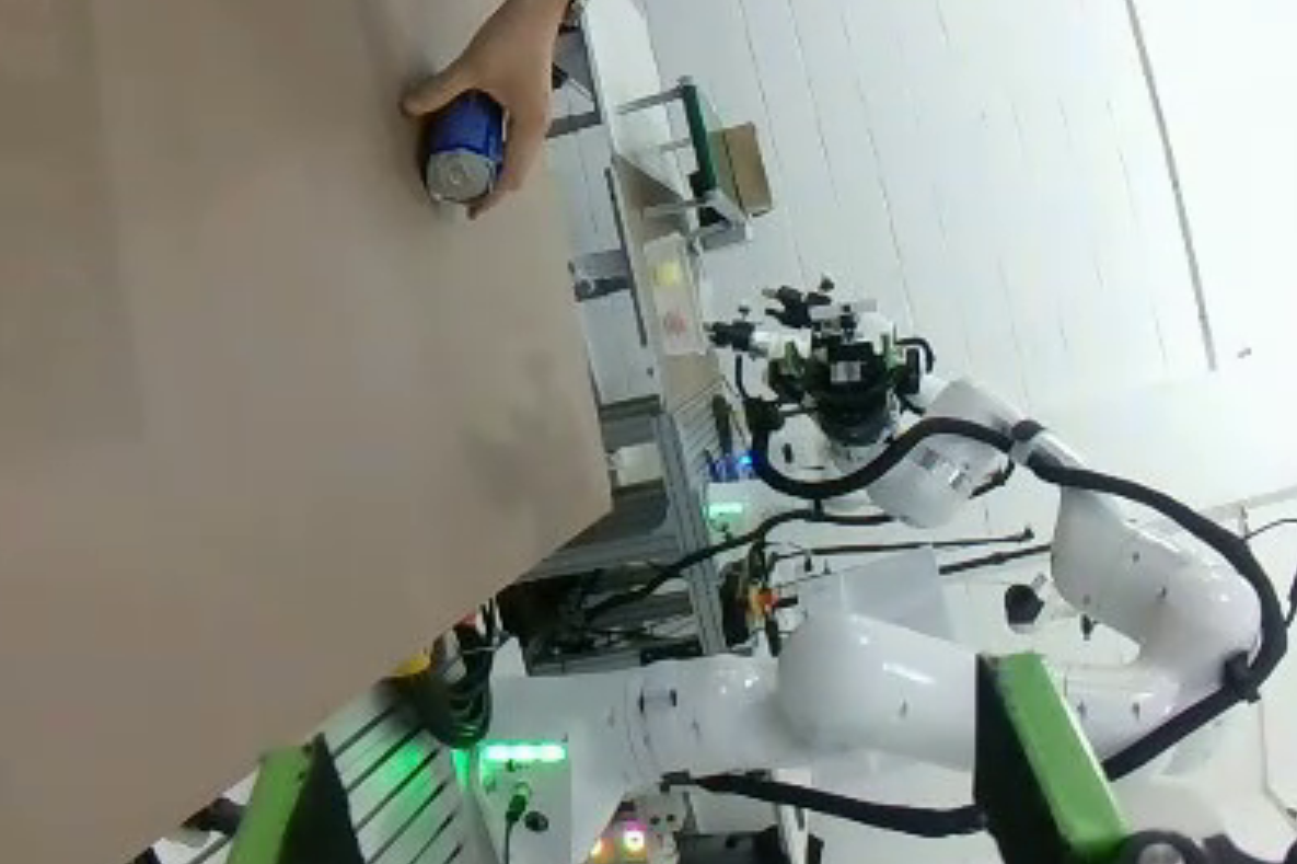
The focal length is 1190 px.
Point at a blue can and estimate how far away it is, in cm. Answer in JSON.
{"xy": [464, 139], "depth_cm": 82.5}
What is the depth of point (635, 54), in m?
3.33
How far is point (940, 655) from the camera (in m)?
0.97
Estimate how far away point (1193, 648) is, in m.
0.91
